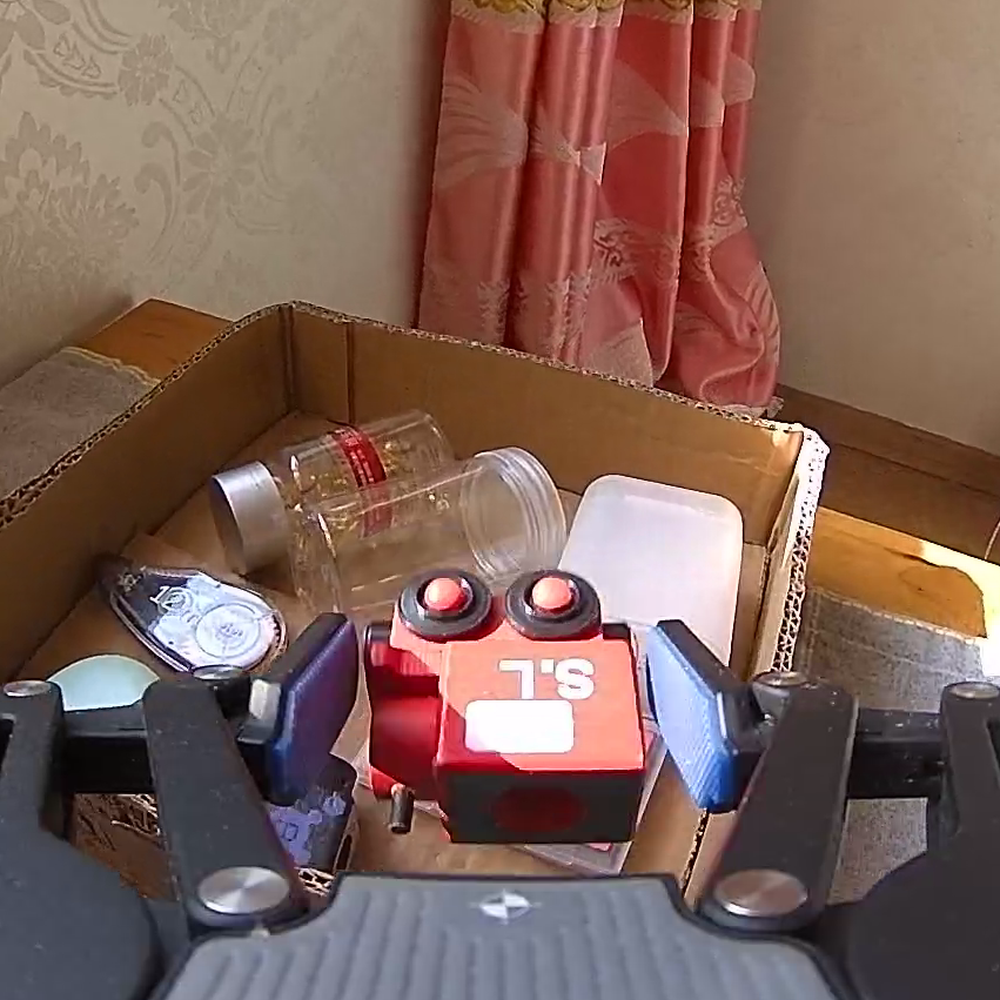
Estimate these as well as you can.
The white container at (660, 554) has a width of 6 cm.
